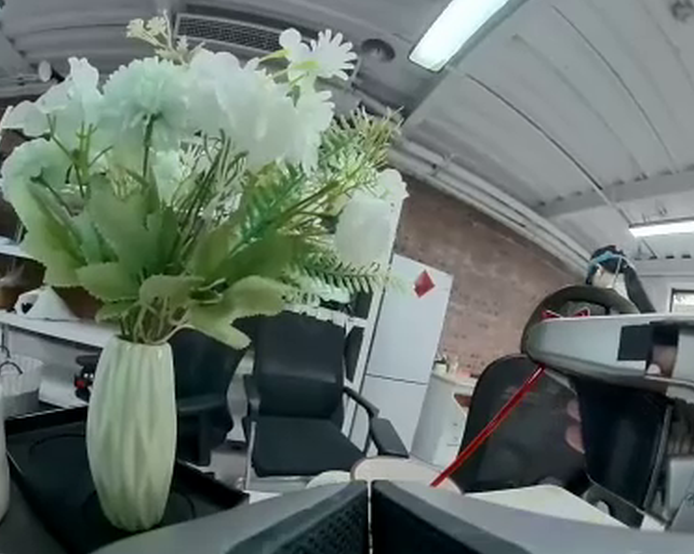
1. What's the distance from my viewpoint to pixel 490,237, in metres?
2.896 metres
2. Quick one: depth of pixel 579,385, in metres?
0.123 metres
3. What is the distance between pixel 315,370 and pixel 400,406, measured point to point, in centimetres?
84.4 centimetres
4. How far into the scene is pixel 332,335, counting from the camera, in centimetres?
145.3 centimetres
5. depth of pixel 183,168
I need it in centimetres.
13.5 centimetres
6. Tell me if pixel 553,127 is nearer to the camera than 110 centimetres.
Nope
